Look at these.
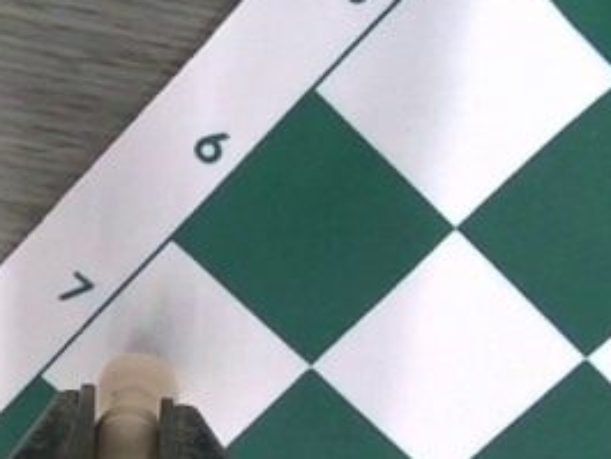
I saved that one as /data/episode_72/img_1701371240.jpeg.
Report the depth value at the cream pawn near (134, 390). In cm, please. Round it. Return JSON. {"answer_cm": 14}
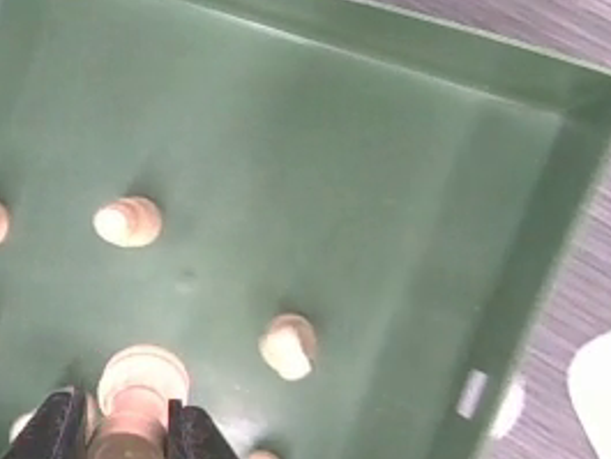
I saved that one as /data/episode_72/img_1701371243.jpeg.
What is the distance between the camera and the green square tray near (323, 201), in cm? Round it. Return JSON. {"answer_cm": 30}
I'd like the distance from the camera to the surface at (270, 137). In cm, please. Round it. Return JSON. {"answer_cm": 30}
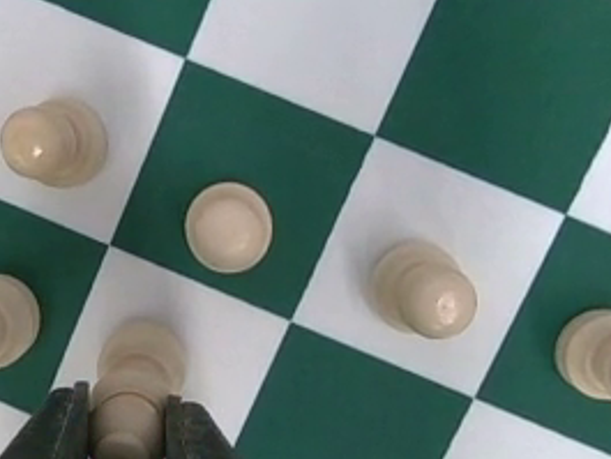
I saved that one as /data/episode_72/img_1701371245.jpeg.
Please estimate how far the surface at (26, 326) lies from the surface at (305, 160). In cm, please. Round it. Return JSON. {"answer_cm": 6}
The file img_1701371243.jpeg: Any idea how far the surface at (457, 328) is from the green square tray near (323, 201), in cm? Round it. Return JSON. {"answer_cm": 6}
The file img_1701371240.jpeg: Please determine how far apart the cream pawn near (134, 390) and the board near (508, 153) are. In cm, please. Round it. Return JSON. {"answer_cm": 8}
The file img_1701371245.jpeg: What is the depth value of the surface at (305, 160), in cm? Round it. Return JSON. {"answer_cm": 17}
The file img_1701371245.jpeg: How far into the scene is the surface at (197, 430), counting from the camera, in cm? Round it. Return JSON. {"answer_cm": 12}
